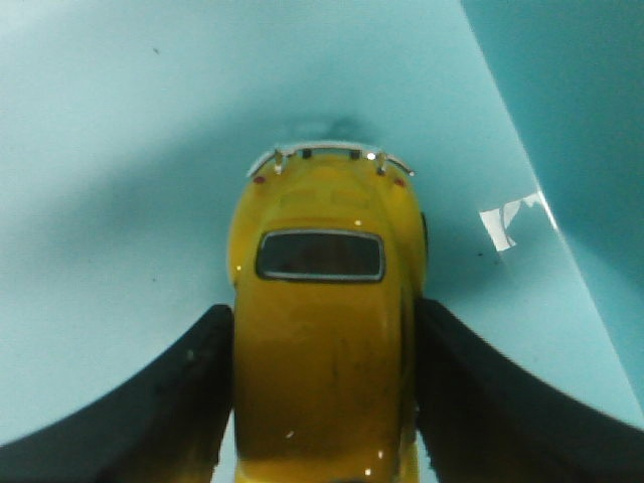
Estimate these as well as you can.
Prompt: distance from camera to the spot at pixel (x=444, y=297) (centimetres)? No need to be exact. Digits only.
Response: 15

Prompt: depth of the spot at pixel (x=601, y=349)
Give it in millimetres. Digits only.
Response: 149

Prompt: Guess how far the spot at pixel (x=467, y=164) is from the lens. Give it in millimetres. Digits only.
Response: 140

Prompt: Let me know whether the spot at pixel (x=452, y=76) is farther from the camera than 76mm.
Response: yes

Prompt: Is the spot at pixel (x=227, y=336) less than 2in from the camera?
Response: no

